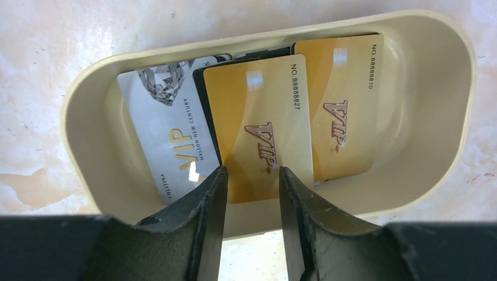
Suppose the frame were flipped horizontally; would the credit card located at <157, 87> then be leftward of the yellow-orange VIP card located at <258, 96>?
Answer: No
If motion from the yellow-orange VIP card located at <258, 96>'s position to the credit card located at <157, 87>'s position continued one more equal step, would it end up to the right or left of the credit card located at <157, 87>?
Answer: Left
